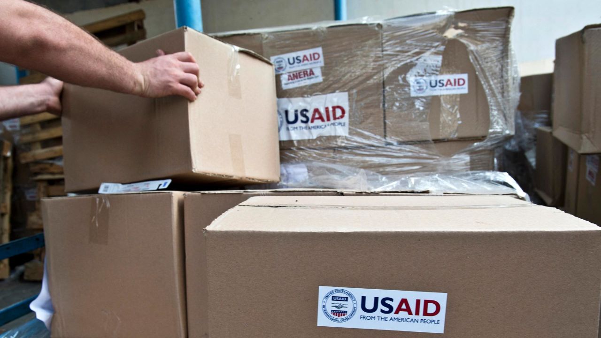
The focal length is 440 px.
Q: Need the closer of the spot at pixel x=20, y=49 and the white label on box seen at x=381, y=309 to the camera.
A: the white label on box seen at x=381, y=309
Q: What is the depth value of the spot at pixel x=309, y=282?
A: approx. 65.9 cm
Q: If I'm looking through this camera, how far away is the spot at pixel x=329, y=233?
A: approx. 65.1 cm
Q: Does the gap between the lens and the spot at pixel x=404, y=232 exceed 50 cm? (yes/no)
A: yes
Q: Work out how far the white label on box seen at x=381, y=309 is from the spot at pixel x=309, y=282.
A: approx. 11.2 cm
